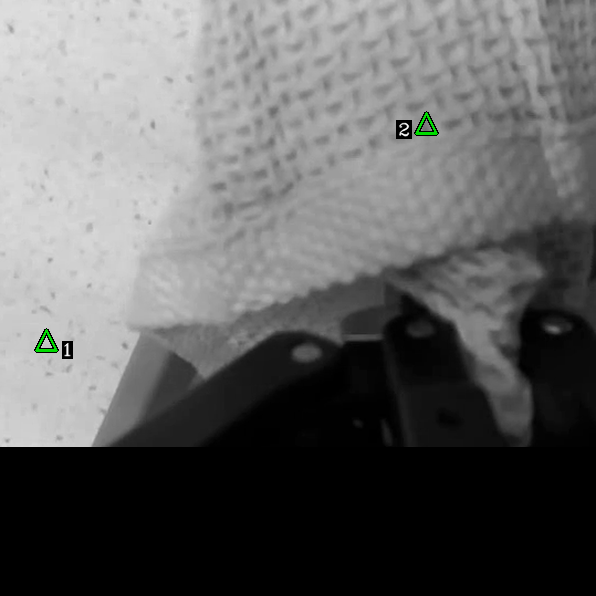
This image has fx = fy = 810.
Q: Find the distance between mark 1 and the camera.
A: 10.9 inches
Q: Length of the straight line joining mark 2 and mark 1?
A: 7.5 inches
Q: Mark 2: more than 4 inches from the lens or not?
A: yes
